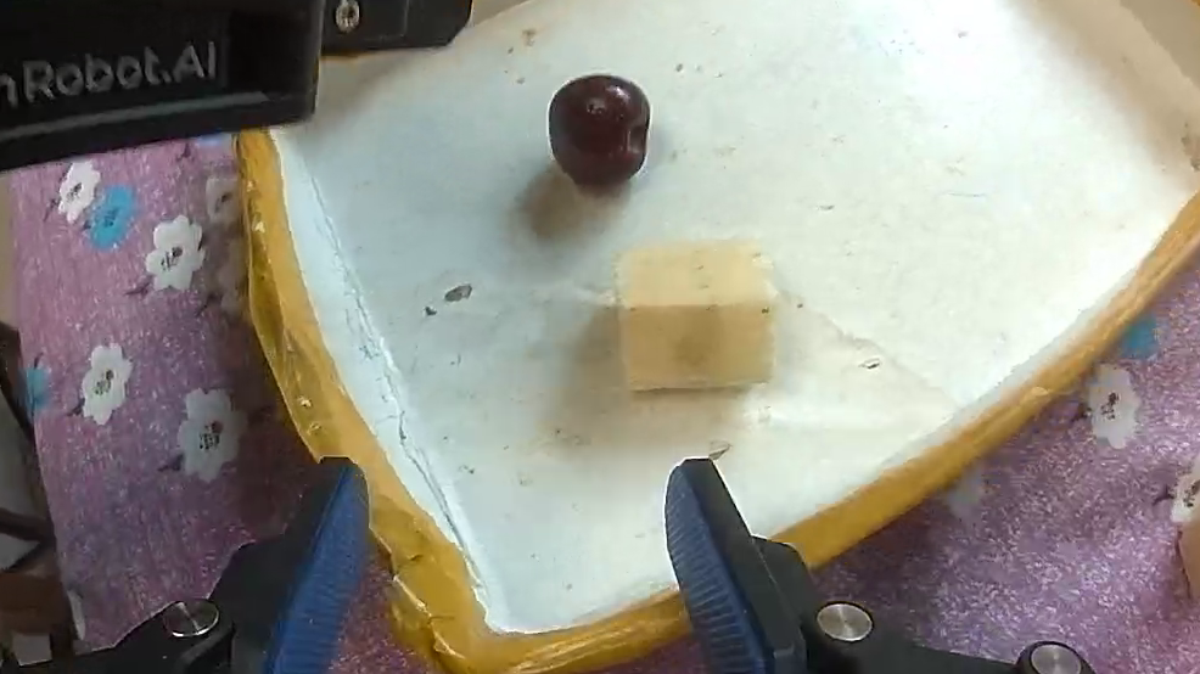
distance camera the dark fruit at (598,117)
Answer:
18.4 centimetres
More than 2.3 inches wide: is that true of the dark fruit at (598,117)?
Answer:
no
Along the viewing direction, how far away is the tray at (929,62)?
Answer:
19.5 centimetres
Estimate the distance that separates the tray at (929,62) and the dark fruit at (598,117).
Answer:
10.9 centimetres
